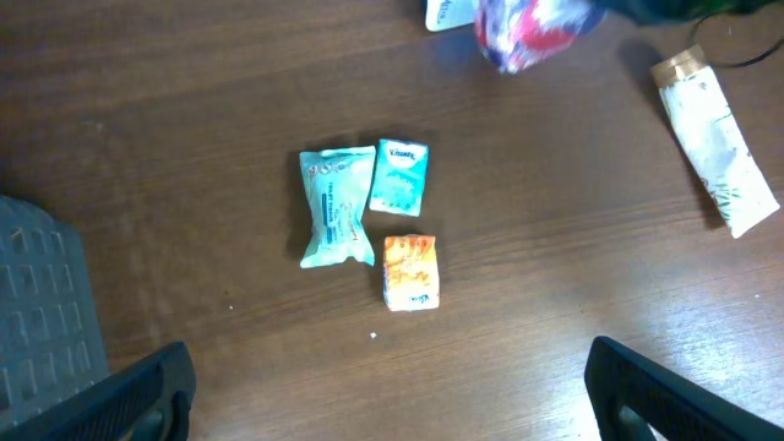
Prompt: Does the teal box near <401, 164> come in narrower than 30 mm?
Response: No.

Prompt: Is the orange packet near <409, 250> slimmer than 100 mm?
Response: Yes.

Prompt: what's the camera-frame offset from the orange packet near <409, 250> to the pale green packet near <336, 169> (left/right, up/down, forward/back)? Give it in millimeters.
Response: left: 73; up: 81; back: 11

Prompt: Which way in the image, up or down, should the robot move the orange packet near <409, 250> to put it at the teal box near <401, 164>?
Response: up

